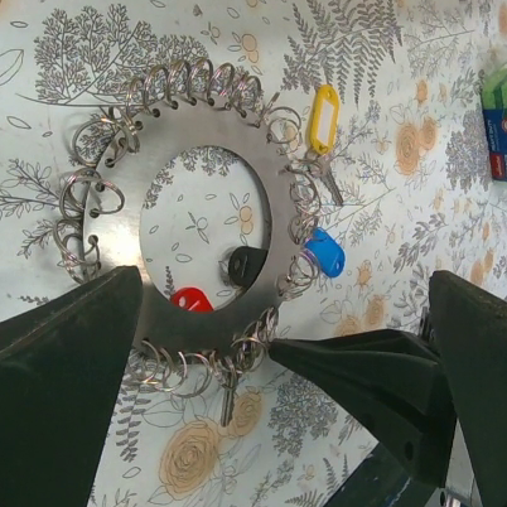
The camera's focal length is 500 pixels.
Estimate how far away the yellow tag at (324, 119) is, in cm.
33.6
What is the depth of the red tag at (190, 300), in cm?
27.0
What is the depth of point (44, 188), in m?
0.198
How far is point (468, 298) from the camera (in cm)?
11.7
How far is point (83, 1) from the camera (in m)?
0.205
